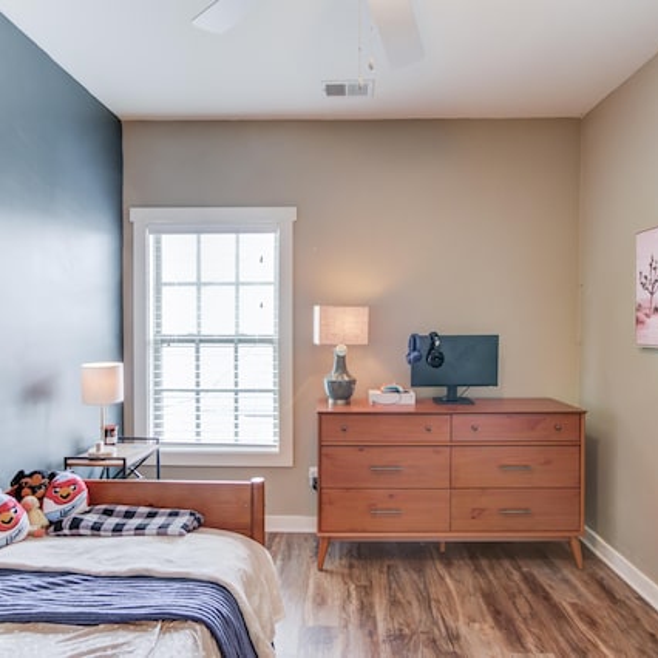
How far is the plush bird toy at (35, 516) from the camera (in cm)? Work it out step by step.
Edges: (29, 495), (40, 537)
Actual size: about 17.6 cm
Size in the image = sqrt((40 - 29)^2 + (537 - 495)^2) = 43 px
Focal length: about 490 px
Distance = focal length * actual size / size in the image = 490 * 17.6 / 43 = 200.6 cm
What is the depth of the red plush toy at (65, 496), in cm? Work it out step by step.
Edges: (64, 471), (64, 518)
Actual size: about 19.9 cm
Size in the image = 518 - 471 = 47 px
Distance = focal length * actual size / size in the image = 490 * 19.9 / 47 = 207.5 cm
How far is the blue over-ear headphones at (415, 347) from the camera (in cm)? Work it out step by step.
Edges: (417, 333), (412, 366)
Actual size: about 20.4 cm
Size in the image = sqrt((417 - 412)^2 + (366 - 333)^2) = 33 px
Distance = focal length * actual size / size in the image = 490 * 20.4 / 33 = 302.9 cm
